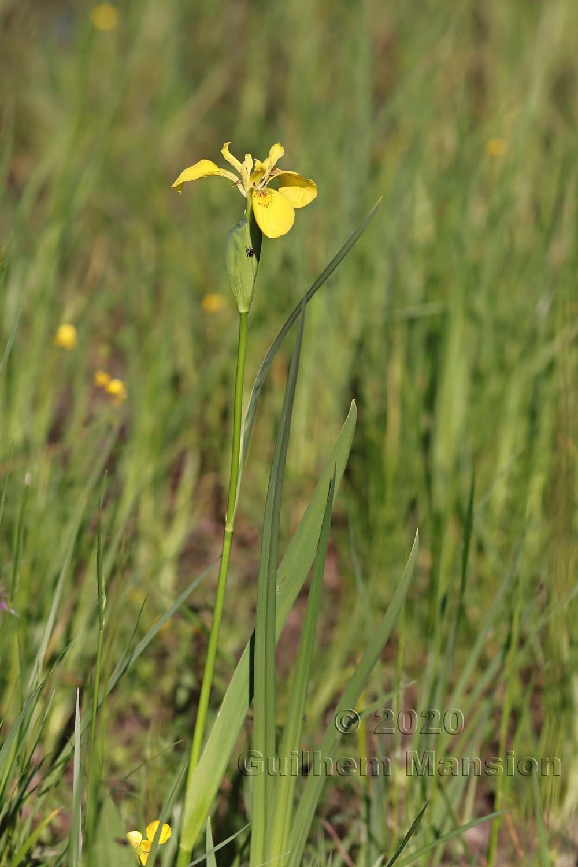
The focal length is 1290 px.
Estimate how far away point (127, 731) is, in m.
1.171
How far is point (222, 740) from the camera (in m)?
0.768
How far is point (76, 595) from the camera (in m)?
1.165
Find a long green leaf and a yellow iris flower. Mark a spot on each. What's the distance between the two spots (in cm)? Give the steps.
Long green leaf: at (286, 601), depth ≈ 78.6 cm
Yellow iris flower: at (259, 188), depth ≈ 75.4 cm
Difference across the image ≈ 24.6 cm
Depth difference = 78.6 - 75.4 = 3.2 cm
Total distance = √(difference across the image² + depth difference²) = √(24.6² + 3.2²) = 24.8 cm
